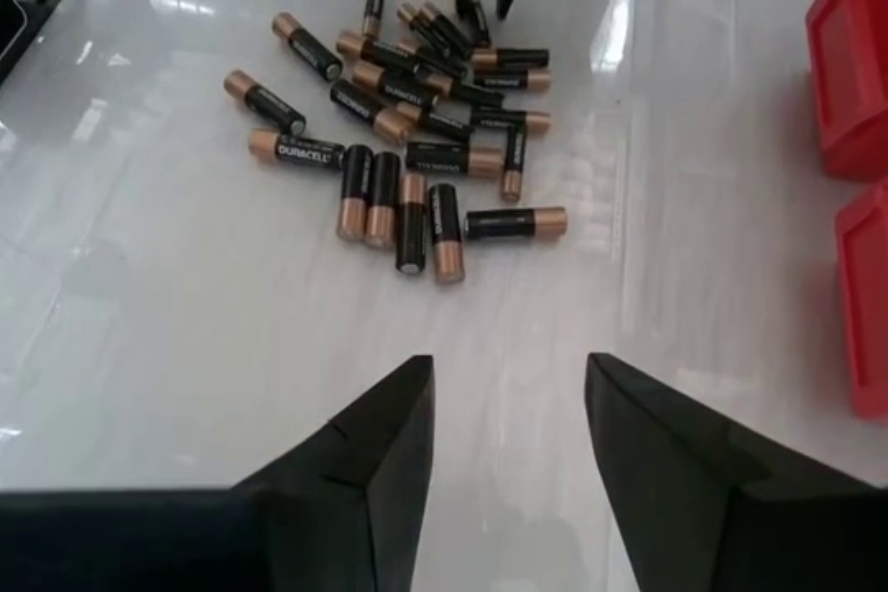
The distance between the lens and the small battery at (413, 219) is 25.2 cm.
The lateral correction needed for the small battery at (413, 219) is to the left.
